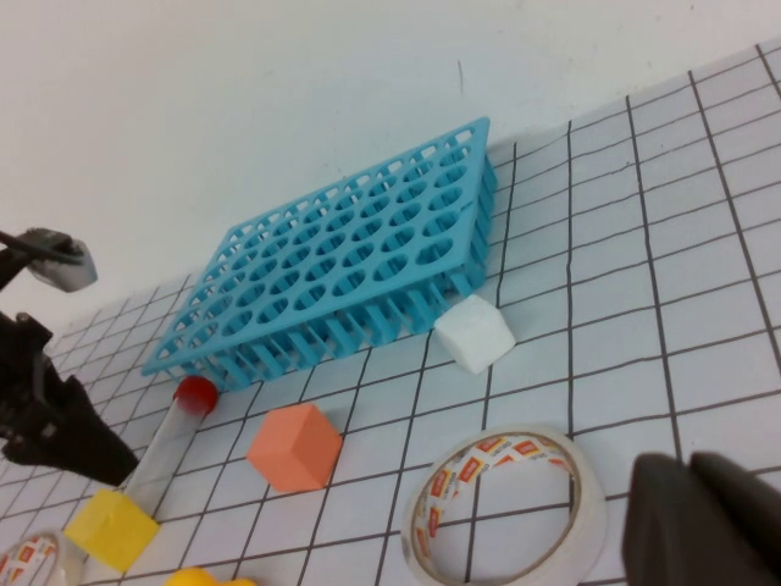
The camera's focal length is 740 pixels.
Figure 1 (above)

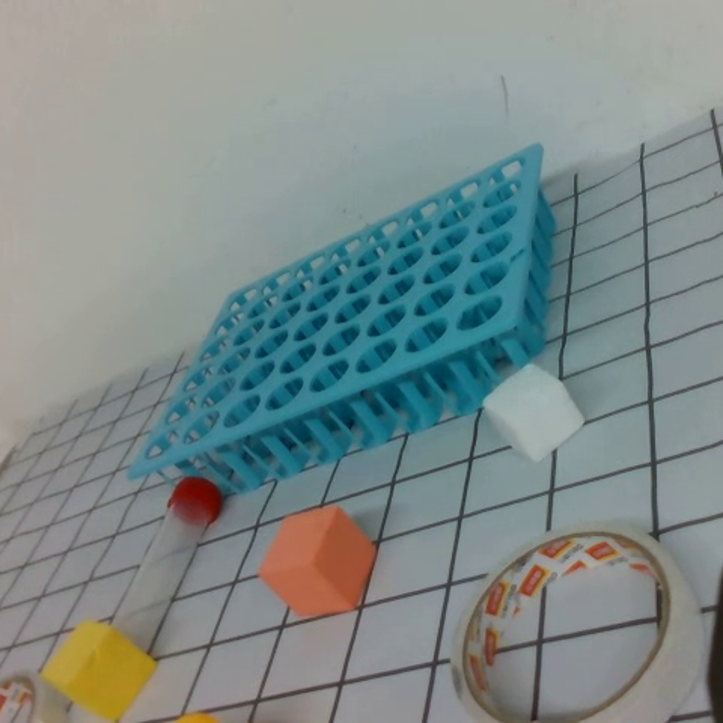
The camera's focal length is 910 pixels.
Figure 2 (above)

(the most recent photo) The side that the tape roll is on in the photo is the right.
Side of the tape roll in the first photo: left.
